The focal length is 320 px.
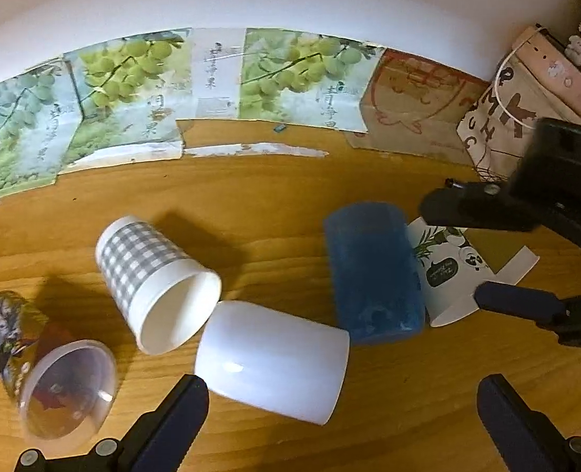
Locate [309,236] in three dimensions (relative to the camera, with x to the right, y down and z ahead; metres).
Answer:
(0.017, 0.001, 0.288)

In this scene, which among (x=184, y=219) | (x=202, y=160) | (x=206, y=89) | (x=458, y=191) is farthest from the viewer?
(x=206, y=89)

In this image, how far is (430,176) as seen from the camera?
359 mm

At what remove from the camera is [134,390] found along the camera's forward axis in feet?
0.66

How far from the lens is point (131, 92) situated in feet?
1.09

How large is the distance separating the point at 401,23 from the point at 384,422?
15.64 inches

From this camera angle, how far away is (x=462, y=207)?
0.360 ft

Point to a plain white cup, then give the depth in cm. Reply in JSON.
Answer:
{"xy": [272, 360], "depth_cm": 17.7}

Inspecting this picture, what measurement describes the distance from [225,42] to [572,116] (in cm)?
38.1

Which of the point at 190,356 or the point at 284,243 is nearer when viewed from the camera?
the point at 190,356

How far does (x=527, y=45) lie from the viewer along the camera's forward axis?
10.11 inches

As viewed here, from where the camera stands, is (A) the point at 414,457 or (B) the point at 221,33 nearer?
(A) the point at 414,457

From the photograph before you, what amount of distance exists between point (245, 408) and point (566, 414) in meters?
0.35

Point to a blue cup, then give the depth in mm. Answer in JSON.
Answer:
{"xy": [374, 273], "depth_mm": 222}

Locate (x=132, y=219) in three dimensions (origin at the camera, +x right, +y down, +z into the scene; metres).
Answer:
(-0.117, -0.016, 0.219)

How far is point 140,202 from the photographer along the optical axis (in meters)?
0.28

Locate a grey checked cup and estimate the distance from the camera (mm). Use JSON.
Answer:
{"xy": [155, 283], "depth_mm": 176}

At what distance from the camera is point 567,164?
58 millimetres

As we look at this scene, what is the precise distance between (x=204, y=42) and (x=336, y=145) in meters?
0.19

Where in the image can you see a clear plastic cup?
(50, 378)

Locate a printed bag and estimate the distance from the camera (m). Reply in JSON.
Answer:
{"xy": [502, 128], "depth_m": 0.323}

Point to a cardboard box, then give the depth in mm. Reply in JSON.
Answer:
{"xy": [418, 96], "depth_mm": 388}

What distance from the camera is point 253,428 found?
199 millimetres
